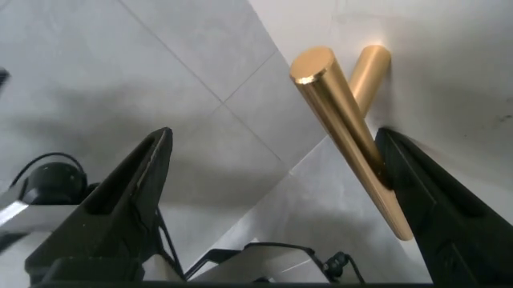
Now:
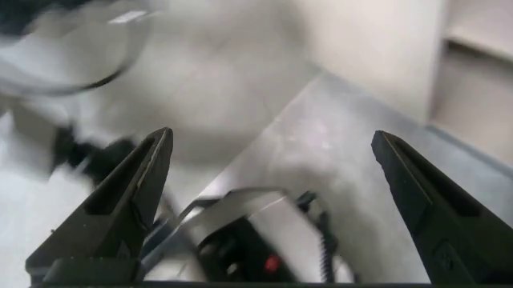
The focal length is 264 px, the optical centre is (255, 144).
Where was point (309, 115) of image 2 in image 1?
[327, 171]
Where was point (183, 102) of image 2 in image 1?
[187, 156]
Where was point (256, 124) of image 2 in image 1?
[269, 177]
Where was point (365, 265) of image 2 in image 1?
out of view
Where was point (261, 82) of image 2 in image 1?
[274, 134]
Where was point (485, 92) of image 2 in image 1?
out of view
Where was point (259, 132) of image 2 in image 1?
[273, 184]
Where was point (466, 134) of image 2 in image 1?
out of view
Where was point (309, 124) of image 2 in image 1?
[328, 181]
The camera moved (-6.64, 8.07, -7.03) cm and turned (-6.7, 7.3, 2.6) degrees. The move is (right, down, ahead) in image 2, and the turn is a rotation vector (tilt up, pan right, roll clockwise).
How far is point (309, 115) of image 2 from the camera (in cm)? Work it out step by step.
Same point in image 1: (327, 171)
Lens distortion: small
Without the rotation = (327, 171) rotated by (6.7, -7.3, -2.6) degrees = (292, 137)
Shift in y = 137 - 115 = 22 px
Pixels from centre = 137 - 144 = -7 px
Depth = (focal length · move down - pixels from centre · move ahead) / shift = (264 · 8.07 - (-7) · (-7.03)) / 22 = (2130.48 - 49.21) / 22 = 2081.27 / 22 = 94.6 cm
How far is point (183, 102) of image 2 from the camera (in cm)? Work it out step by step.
Same point in image 1: (187, 156)
Lens distortion: small
Without the rotation = (187, 156) rotated by (6.7, -7.3, -2.6) degrees = (150, 129)
Shift in x = 150 - 183 = -33 px
Pixels from centre = 150 - 255 = -105 px
Depth = (focal length · move right - pixels from centre · move ahead) / shift = (264 · (-6.64) - (-105) · (-7.03)) / (-33) = (-1752.96 - 738.15) / (-33) = -2491.11 / (-33) = 75.5 cm
